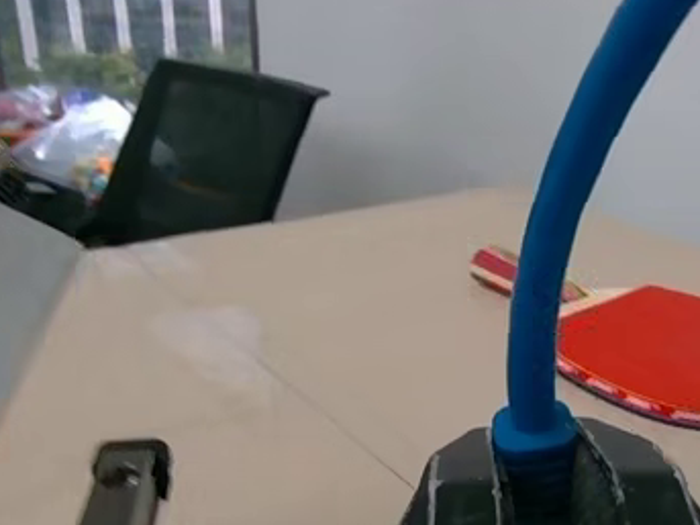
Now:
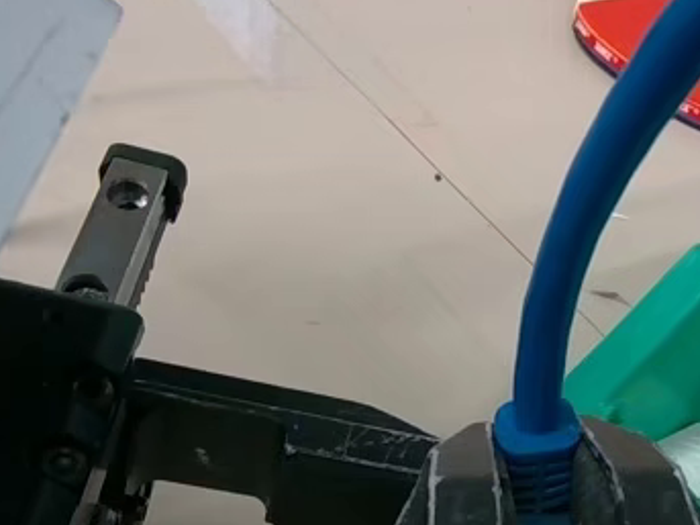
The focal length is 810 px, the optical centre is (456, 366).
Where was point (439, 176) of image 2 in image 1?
hidden
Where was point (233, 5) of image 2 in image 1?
[229, 369]
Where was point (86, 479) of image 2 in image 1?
on the gripper
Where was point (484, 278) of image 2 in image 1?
out of view
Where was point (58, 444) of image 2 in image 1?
on the gripper
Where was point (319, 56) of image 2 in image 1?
[308, 405]
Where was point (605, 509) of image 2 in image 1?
on the gripper
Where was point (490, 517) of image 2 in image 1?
on the gripper
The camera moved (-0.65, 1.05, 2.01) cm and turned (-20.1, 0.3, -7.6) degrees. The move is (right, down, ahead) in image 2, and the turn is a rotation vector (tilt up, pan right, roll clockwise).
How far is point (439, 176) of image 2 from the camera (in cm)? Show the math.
Same point in image 1: hidden, so can't triangulate
Estimated depth ≈ 31.3 cm
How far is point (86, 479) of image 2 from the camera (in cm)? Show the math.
Same point in image 1: it moves with the camera, so can't triangulate
Estimated depth ≈ 10.3 cm
